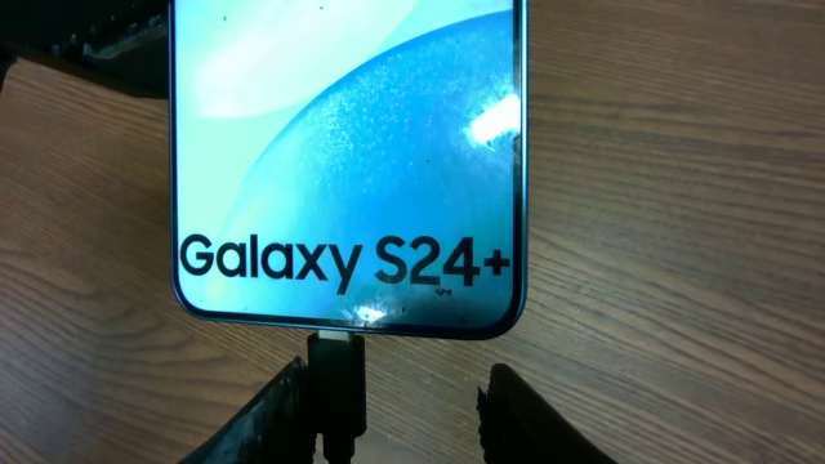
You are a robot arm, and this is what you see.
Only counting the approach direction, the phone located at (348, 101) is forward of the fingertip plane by 6 mm.
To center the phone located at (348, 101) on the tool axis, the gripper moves 11 mm to the left and 61 mm up.
